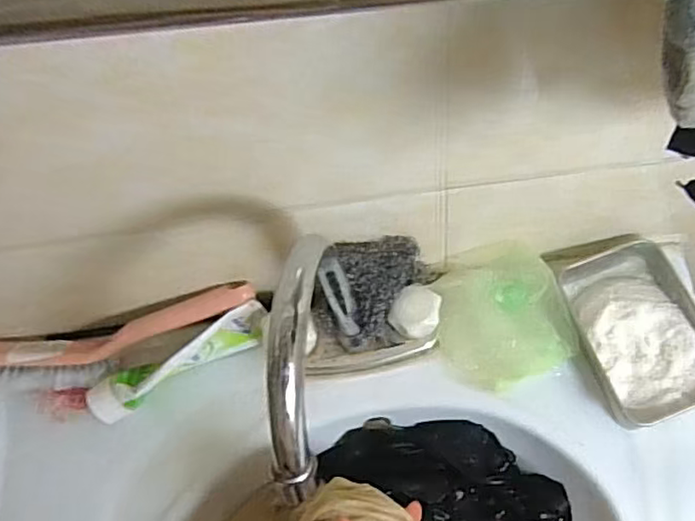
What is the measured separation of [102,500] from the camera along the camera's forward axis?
518 millimetres

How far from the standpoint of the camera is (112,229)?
1.414ft

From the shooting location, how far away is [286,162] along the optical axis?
0.390 meters

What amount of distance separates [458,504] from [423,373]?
0.382ft

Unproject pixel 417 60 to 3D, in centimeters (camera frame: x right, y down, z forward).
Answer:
(3.7, -9.9, 31.5)

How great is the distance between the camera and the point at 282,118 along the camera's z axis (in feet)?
1.160

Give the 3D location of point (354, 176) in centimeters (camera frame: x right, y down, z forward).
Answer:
(0.8, -5.3, 40.7)

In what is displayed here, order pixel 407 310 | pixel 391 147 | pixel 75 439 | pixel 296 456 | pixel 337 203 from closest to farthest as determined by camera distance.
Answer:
1. pixel 296 456
2. pixel 391 147
3. pixel 337 203
4. pixel 407 310
5. pixel 75 439

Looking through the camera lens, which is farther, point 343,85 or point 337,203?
point 337,203

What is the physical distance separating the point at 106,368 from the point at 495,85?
0.385 m

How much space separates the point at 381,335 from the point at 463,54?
260 millimetres

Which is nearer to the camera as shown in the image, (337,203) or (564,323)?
(337,203)

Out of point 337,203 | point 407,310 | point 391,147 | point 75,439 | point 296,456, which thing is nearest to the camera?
point 296,456

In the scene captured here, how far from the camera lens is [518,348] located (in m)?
0.503

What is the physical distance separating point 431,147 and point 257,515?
33.7cm

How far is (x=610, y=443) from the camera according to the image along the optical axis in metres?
0.469

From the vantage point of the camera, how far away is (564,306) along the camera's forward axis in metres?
0.494

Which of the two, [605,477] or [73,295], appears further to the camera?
[73,295]

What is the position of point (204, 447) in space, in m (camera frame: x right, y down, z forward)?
(-0.109, 0.151, 0.521)

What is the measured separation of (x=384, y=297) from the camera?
1.593ft

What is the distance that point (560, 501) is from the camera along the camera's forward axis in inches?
19.48

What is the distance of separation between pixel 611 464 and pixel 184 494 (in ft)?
1.115

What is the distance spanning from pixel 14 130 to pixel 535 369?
0.381 m
